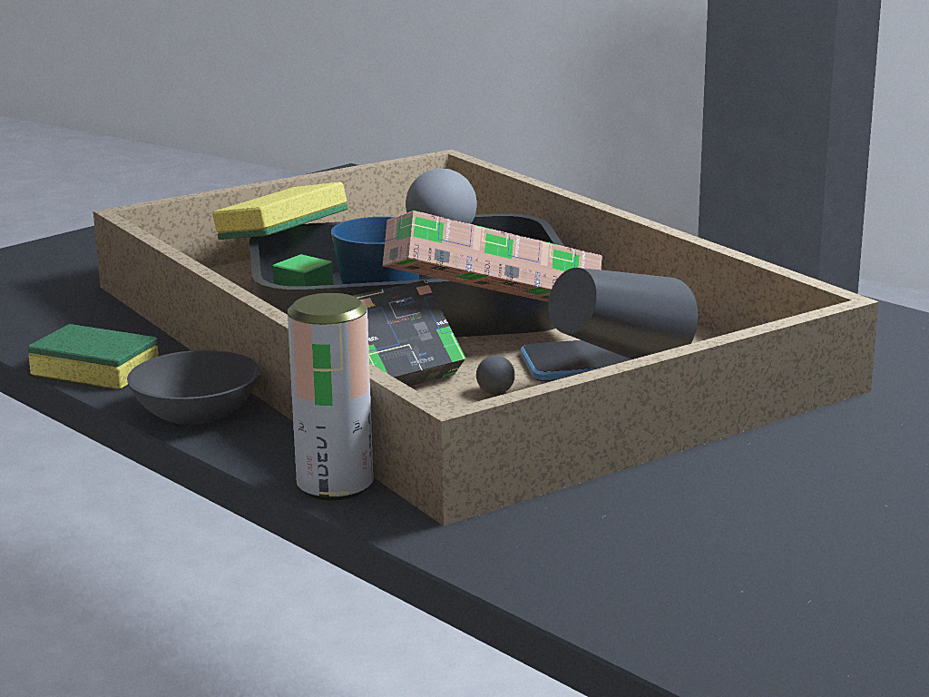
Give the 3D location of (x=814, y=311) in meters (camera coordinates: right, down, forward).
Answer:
(0.265, -0.028, 1.218)

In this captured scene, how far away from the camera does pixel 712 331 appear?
4.549 ft

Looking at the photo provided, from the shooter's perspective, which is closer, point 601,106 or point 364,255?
point 364,255

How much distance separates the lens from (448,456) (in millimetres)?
1044

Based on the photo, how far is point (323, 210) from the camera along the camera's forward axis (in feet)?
4.952

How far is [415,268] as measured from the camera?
1287 millimetres

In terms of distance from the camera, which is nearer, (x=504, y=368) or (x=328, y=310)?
(x=328, y=310)

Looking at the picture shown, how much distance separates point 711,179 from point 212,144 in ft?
7.956

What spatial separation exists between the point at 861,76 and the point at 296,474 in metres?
1.885

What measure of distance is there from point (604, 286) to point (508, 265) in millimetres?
118

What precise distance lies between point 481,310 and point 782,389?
28.8cm

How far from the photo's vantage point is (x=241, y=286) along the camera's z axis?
1.516m

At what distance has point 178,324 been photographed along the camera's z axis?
1.380 meters

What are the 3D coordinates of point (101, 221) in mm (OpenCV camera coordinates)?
(-336, -117, 1489)

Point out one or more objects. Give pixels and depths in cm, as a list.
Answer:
- cup [623,310]: 121.7 cm
- bowl [192,382]: 126.8 cm

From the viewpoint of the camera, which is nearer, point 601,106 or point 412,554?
point 412,554

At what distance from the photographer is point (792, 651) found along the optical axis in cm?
91.1

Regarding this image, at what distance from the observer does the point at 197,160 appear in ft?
16.197
